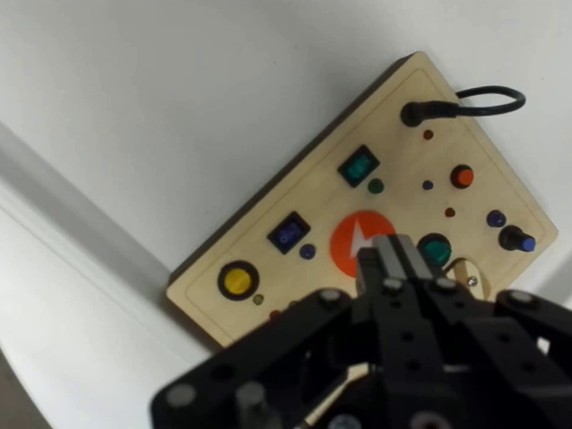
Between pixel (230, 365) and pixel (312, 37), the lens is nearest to pixel (230, 365).
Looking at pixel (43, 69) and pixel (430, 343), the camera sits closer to pixel (430, 343).
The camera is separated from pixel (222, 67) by 25.2 cm.
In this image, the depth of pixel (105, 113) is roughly 24.8 cm.
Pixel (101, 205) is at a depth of 25.6 cm.
